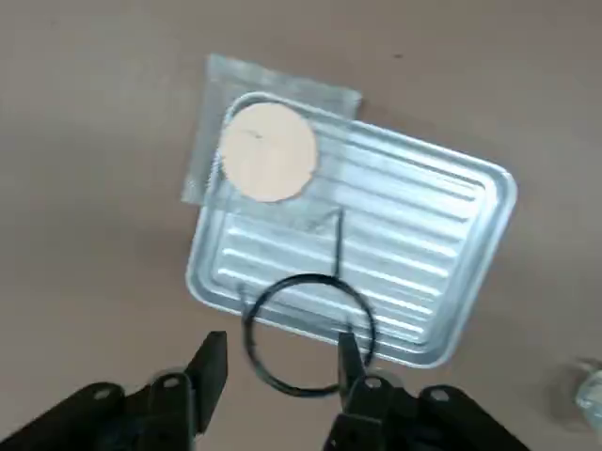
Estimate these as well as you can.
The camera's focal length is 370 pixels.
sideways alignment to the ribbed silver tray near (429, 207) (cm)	right: 12
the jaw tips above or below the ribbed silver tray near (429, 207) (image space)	below
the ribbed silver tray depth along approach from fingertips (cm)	18
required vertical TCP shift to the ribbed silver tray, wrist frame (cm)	up: 5
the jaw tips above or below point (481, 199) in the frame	below
